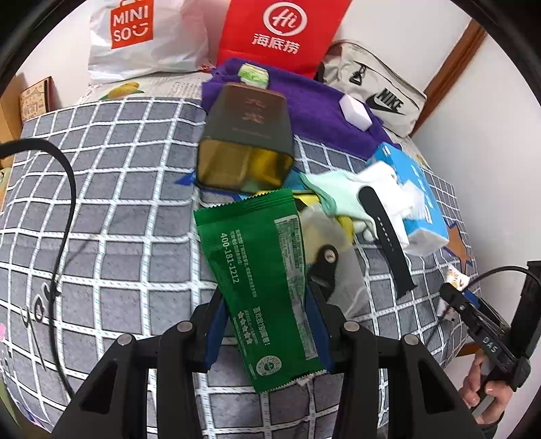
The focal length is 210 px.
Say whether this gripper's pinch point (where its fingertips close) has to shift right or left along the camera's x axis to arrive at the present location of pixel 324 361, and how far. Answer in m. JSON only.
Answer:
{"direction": "right", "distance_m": 0.023}

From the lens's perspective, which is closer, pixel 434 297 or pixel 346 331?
pixel 346 331

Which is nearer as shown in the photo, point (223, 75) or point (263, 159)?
point (263, 159)

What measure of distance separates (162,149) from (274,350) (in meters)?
0.213

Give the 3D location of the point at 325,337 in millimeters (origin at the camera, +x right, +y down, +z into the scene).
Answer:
(23, 41, 74)

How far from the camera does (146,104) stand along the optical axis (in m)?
0.199

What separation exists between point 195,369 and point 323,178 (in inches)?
7.63

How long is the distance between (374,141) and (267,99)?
18.8 centimetres

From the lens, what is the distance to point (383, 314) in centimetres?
18.2

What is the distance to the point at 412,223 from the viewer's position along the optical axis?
0.629ft

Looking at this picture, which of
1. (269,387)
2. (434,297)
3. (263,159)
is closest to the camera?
(269,387)

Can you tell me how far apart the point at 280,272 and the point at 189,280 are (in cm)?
6.7

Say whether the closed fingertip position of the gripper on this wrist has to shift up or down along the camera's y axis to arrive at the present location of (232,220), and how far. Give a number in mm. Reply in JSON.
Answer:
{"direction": "up", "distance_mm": 42}

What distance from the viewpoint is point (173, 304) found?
0.425ft

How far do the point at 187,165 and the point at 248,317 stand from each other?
0.158 m

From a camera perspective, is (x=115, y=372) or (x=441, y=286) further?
(x=441, y=286)

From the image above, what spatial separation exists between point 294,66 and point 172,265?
456 millimetres

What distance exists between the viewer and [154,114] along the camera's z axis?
0.200m

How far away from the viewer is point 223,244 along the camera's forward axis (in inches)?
4.12

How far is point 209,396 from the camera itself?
109 mm

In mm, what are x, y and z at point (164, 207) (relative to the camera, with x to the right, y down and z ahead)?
(-90, -24, 166)

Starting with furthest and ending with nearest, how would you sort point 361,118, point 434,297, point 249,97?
point 361,118
point 434,297
point 249,97

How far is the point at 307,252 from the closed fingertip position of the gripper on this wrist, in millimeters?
49

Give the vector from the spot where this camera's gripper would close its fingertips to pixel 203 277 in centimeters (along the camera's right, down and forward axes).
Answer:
(-4.4, -0.5, 0.7)

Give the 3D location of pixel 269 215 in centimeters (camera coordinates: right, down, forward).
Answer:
(0.1, -1.0, 11.0)

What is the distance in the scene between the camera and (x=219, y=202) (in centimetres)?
18.6

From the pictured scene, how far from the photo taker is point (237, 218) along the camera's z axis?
0.106 m
